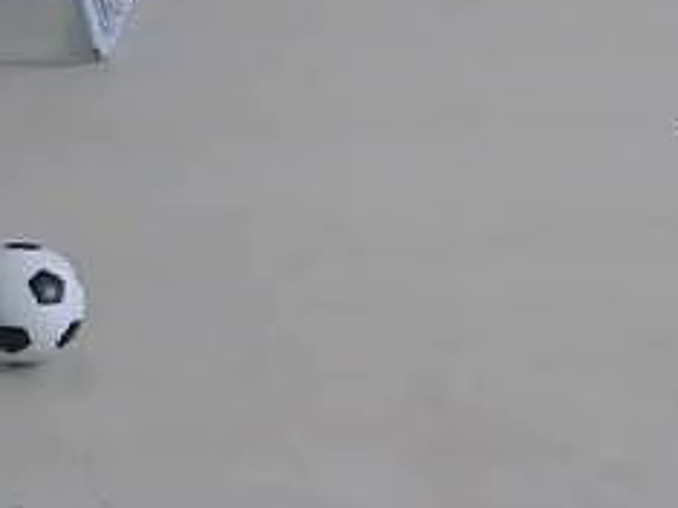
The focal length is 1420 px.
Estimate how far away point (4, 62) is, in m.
0.603
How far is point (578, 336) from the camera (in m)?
0.432
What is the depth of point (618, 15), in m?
0.610
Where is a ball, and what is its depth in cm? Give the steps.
Pixel: (18, 292)
Endpoints: (21, 241), (21, 365)
Size in the image = 365 − 241 = 124 px
Real size ≈ 3.6 cm
Depth = focal length × real size ÷ size in the image = 1420 × 3.6 ÷ 124 = 41.2 cm
